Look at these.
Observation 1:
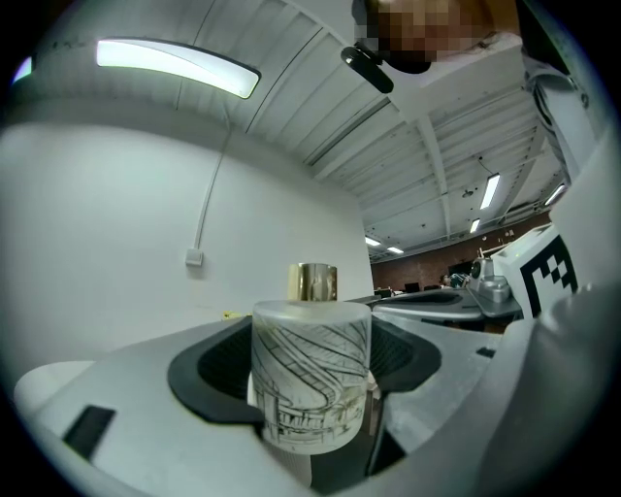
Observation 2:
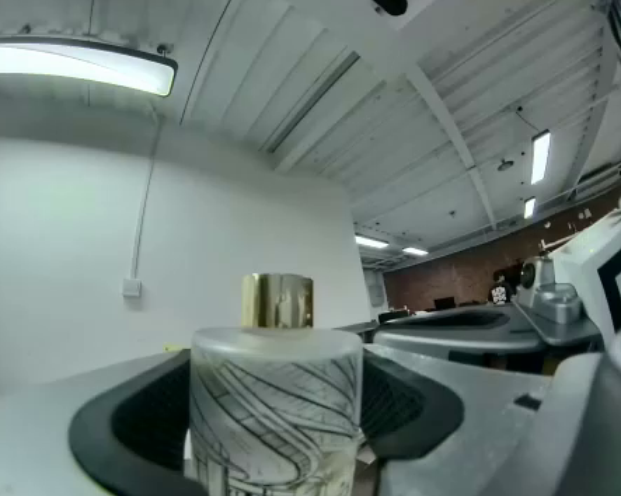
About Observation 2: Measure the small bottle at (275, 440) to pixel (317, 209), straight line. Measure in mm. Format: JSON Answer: {"estimate_mm": 1816}
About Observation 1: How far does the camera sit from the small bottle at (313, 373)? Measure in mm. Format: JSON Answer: {"estimate_mm": 56}
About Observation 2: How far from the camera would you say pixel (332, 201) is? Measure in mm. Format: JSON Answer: {"estimate_mm": 2040}
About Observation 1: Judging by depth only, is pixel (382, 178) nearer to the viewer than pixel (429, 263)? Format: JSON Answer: {"estimate": true}
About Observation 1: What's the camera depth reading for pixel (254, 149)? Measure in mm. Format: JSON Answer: {"estimate_mm": 1035}
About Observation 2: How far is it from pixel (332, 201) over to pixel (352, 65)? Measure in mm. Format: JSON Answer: {"estimate_mm": 1169}
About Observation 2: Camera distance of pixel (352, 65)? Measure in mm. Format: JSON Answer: {"estimate_mm": 1088}
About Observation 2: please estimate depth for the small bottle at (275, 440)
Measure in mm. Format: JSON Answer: {"estimate_mm": 53}
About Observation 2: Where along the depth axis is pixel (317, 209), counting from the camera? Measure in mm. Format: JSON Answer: {"estimate_mm": 1824}
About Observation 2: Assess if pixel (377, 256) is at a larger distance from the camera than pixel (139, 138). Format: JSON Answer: {"estimate": true}
